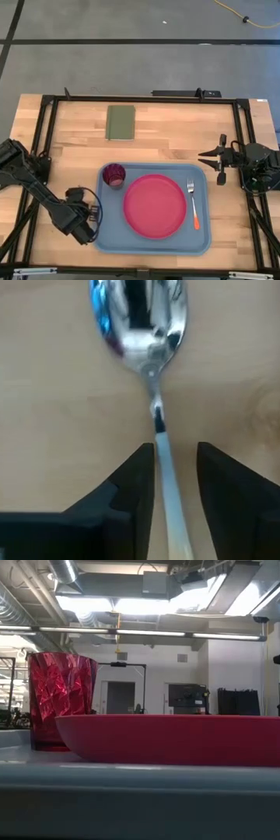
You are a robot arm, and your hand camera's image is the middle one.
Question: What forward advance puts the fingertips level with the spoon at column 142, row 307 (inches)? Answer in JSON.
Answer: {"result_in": 0.9}

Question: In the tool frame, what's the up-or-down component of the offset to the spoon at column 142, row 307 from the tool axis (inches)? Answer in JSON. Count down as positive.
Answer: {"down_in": -2.1}

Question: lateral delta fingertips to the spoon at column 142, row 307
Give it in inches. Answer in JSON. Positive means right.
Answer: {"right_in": -0.4}

